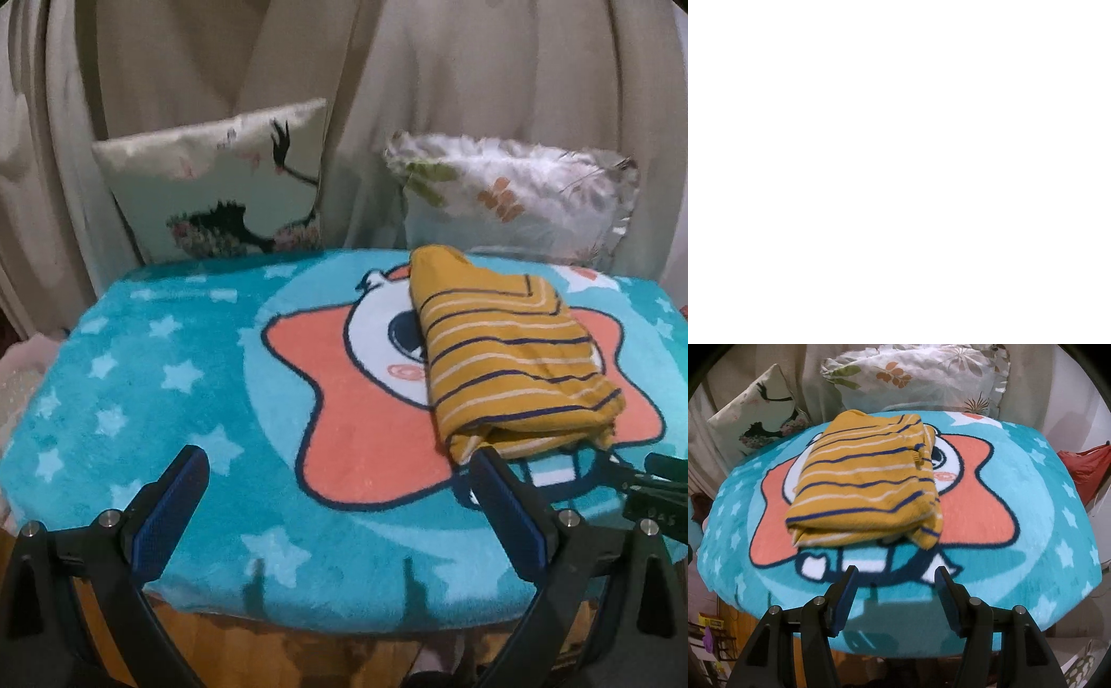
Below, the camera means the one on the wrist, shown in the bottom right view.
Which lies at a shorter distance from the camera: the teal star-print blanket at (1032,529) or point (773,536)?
the teal star-print blanket at (1032,529)

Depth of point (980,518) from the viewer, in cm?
19.6 cm

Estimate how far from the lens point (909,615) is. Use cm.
15.0 cm

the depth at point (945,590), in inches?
3.6 in

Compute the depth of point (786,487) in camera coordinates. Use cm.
26.1 cm

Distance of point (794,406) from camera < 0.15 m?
no

